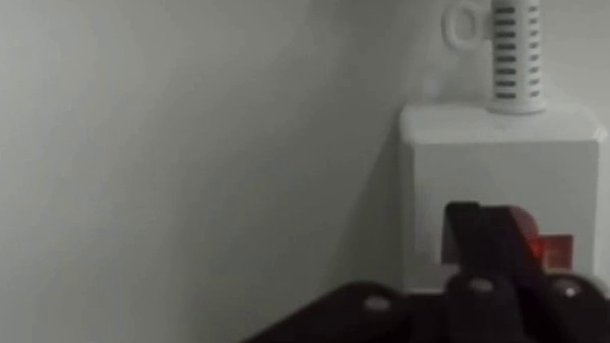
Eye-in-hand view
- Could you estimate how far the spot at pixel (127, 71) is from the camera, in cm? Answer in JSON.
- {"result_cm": 22}
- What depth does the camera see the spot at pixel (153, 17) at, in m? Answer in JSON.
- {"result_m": 0.22}
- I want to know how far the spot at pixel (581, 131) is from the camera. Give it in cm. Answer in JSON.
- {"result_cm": 17}
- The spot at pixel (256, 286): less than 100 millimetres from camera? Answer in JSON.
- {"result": false}
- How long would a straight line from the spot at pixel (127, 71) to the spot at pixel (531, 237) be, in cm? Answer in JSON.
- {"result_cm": 12}
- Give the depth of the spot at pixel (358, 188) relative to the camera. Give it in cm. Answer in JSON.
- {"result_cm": 22}
